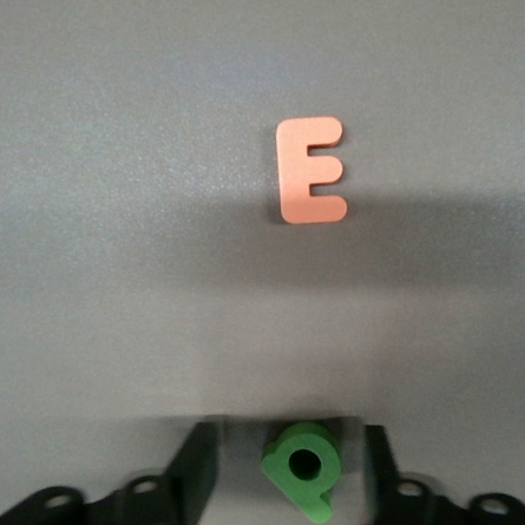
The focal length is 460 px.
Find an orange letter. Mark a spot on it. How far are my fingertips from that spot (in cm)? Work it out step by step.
Where the fingertips would meet: pixel (288, 461), depth ≈ 16.4 cm
Orange letter: pixel (302, 170), depth ≈ 14.1 cm
Ahead = object depth - fingertip depth = 14.1 - 16.4 = -2.3 cm
Right of the fingertips ≈ 0.6 cm
Down from the fingertips ≈ -9.8 cm
Total distance = sqrt(ahead^2 + right^2 + down^2) = sqrt((-2.3)^2 + 0.6^2 + (-9.8)^2) = 10.1 cm
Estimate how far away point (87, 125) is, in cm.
14.2
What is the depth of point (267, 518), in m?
0.166
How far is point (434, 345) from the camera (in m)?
0.156
